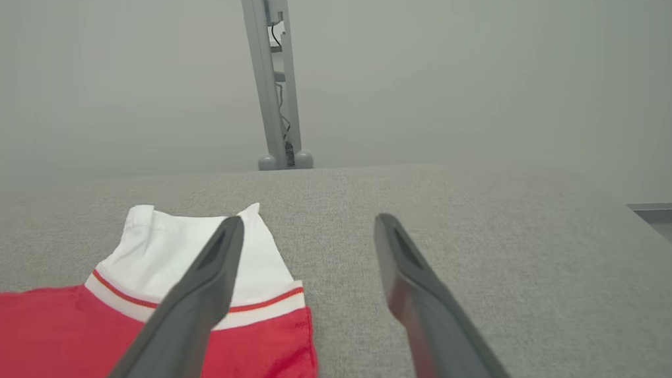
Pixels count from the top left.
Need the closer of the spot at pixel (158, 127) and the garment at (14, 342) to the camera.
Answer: The garment at (14, 342).
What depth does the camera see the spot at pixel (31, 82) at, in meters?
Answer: 0.542 meters.
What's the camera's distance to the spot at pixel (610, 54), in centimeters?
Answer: 56.7 centimeters.
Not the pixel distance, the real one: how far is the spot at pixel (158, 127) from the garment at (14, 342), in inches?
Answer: 19.7 inches.
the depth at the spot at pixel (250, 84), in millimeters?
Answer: 575 millimeters.
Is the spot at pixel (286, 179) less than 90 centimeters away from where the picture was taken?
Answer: Yep.
